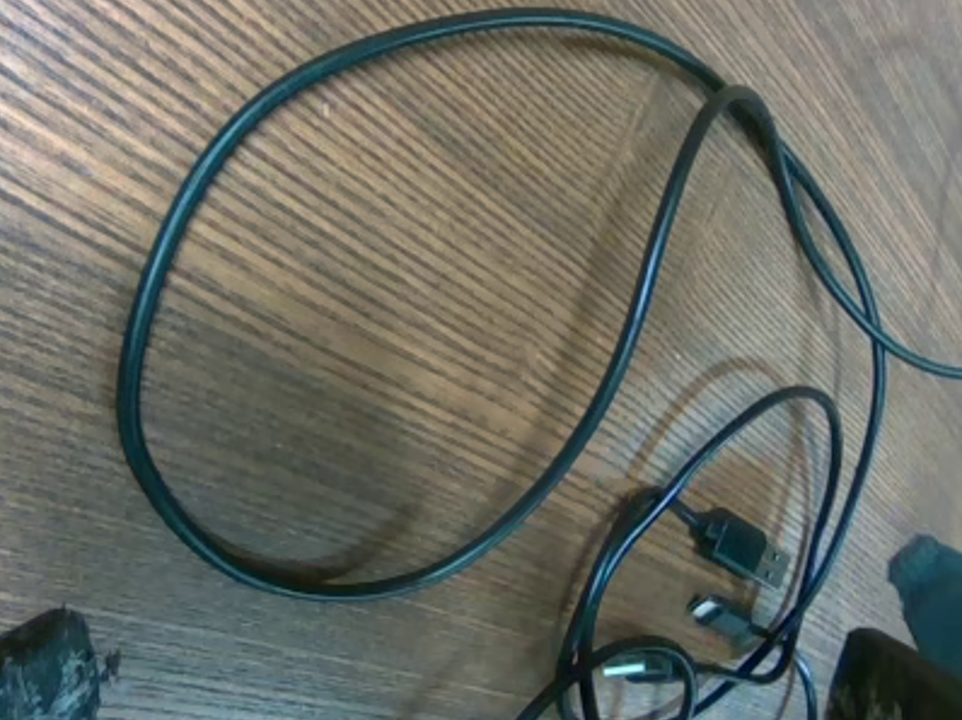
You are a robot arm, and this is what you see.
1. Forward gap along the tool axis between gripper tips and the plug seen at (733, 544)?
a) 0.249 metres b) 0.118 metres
b
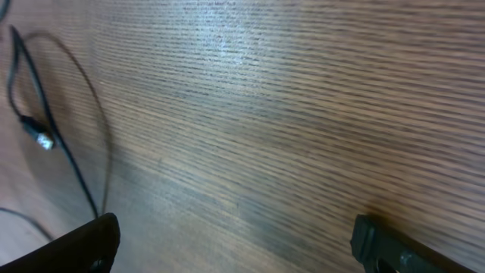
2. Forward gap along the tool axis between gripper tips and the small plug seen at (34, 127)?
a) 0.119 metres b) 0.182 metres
a
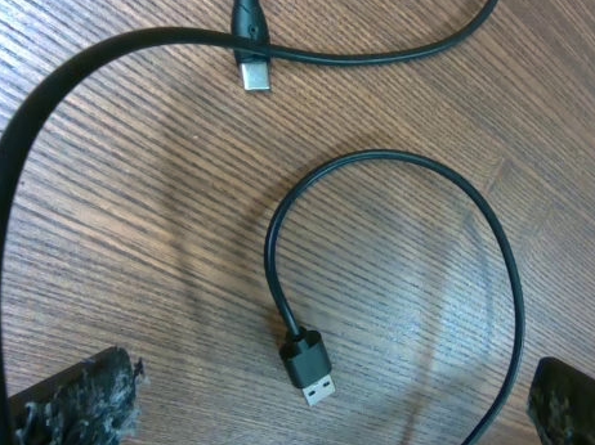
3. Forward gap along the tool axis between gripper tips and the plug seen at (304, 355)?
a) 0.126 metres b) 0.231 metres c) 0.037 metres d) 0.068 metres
c
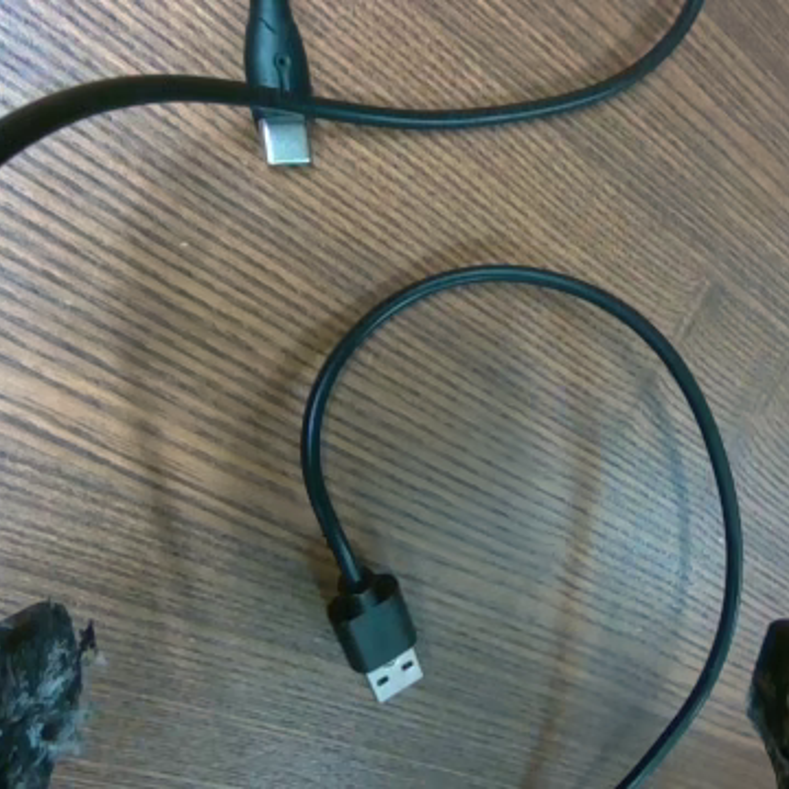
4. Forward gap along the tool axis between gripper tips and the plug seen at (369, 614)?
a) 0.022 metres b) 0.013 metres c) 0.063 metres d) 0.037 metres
d
